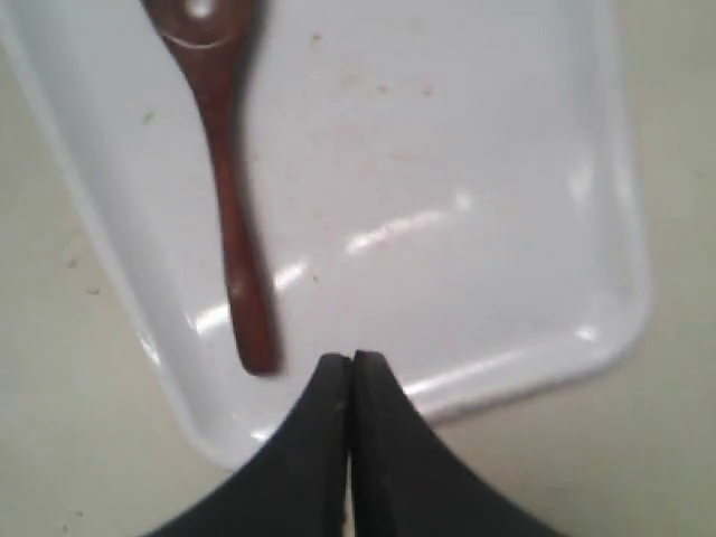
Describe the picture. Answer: A dark reddish-brown spoon lies in a white tray on a pale speckled surface, with dark gripper jaws at the bottom edge.
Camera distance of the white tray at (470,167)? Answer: 0.208 m
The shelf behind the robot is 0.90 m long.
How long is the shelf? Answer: 0.90 m long.
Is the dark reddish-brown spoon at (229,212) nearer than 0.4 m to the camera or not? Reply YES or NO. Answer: YES
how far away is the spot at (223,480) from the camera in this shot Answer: 0.242 m
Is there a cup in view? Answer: No, there is no cup in view.
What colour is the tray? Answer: The tray is white.
